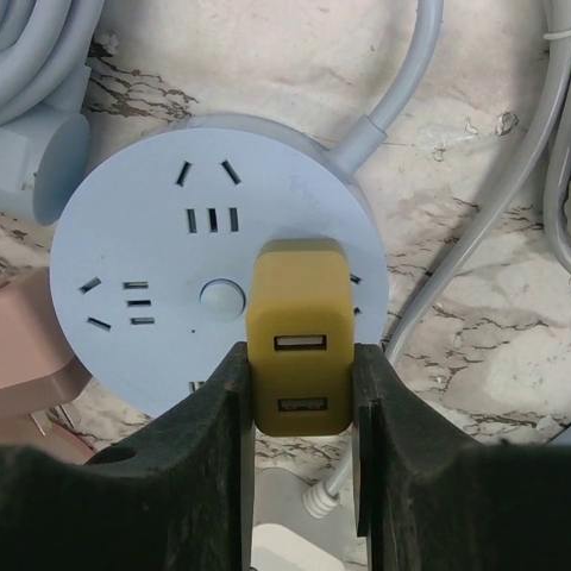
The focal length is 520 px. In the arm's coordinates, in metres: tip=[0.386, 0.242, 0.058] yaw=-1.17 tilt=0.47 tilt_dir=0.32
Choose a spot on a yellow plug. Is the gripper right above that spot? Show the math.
Yellow plug: pixel (299, 312)
Going straight down, the gripper lands at: (309, 352)
Error right in the picture ~ -0.002 m
Error up in the picture ~ 0.023 m
Picture right, in the arm's axes = (cos(yaw), sin(yaw)) = (cos(-1.17), sin(-1.17)) = (0.390, -0.921)
Picture up, in the arm's axes = (-sin(yaw), cos(yaw)) = (0.921, 0.390)
Move = error right * picture right + error up * picture up = -0.002 * (0.390, -0.921) + 0.023 * (0.921, 0.390) = (0.020, 0.011) m
Target = tip + move = (0.386, 0.242) + (0.020, 0.011) = (0.406, 0.253) m
Length of the move = sqrt(0.020**2 + 0.011**2) = 0.023 m
Lined up (within 0.02 m)? 0.023 >= 0.02, so no
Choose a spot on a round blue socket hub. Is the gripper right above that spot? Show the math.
Round blue socket hub: pixel (226, 184)
Going straight down, the gripper lands at: (309, 352)
Error right in the picture ~ -0.023 m
Error up in the picture ~ 0.045 m
Picture right, in the arm's axes = (cos(yaw), sin(yaw)) = (cos(-1.17), sin(-1.17)) = (0.390, -0.921)
Picture up, in the arm's axes = (-sin(yaw), cos(yaw)) = (0.921, 0.390)
Move = error right * picture right + error up * picture up = -0.023 * (0.390, -0.921) + 0.045 * (0.921, 0.390) = (0.032, 0.039) m
Target = tip + move = (0.386, 0.242) + (0.032, 0.039) = (0.418, 0.281) m
Length of the move = sqrt(0.032**2 + 0.039**2) = 0.050 m
Lined up (within 0.02 m)? 0.050 >= 0.02, so no
